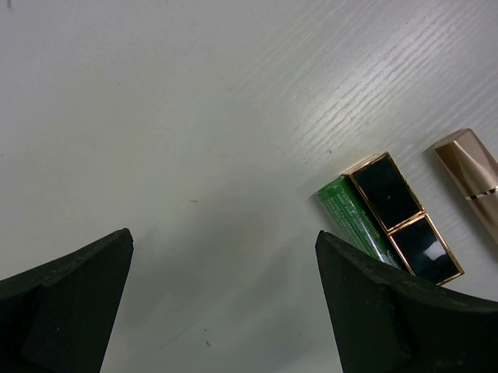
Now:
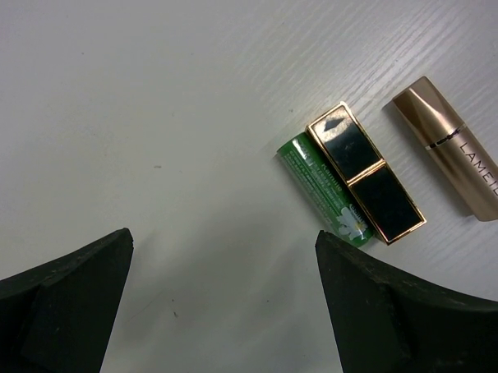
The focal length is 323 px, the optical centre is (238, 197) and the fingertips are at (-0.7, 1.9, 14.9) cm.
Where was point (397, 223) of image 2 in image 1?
[435, 272]
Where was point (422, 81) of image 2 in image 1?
[467, 134]
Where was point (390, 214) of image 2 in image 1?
[428, 263]
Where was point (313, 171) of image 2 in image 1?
[353, 218]
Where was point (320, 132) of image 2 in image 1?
[361, 180]
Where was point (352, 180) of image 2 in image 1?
[392, 229]
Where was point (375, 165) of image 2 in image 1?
[415, 216]
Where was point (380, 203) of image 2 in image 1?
[418, 253]
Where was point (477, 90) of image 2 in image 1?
out of view
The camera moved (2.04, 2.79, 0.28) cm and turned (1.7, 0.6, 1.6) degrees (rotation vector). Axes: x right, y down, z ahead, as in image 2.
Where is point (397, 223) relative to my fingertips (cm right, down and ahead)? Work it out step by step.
In image 1: (435, 272)
Lens distortion: small
Corrected for the turn = (435, 272) rotated by (-1.7, -0.6, -1.6) degrees = (434, 276)
Shift in y = 276 - 223 = 53 px
Pixels from centre = 276 - 197 = 79 px
Depth = (focal length · move down - pixels from centre · move ahead) / shift = (323 · 2.79 - 79 · 0.28) / 53 = (901.17 - 22.12) / 53 = 879.05 / 53 = 16.6 cm
Right of the camera = (x - centre x) · depth / focal length = (397 - 238) · 16.6 / 323 = 8.2 cm
Down from the camera = (y - centre y) · depth / focal length = (223 - 197) · 16.6 / 323 = 1.3 cm
From the fingertips = (right, down, depth) - fingertips = (8.2, 1.3, 16.6) - (-0.7, 1.9, 14.9) = (8.9, -0.6, 1.7) cm
Between the fingers? no
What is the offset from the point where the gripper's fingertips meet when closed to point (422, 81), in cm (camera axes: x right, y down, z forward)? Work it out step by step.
In image 1: (467, 134)
Lens distortion: small
Corrected for the turn = (467, 134) rotated by (-1.7, -0.6, -1.6) degrees = (459, 138)
Shift in y = 138 - 81 = 57 px
Pixels from centre = 138 - 197 = -59 px
Depth = (focal length · move down - pixels from centre · move ahead) / shift = (323 · 2.79 - (-59) · 0.28) / 57 = (901.17 - (-16.52)) / 57 = 917.69 / 57 = 16.1 cm
Right of the camera ≈ 9.3 cm
Down from the camera ≈ -5.9 cm
From the fingertips = (right, down, depth) - fingertips = (9.3, -5.9, 16.1) - (-0.7, 1.9, 14.9) = (10.0, -7.8, 1.2) cm
Between the fingers? no
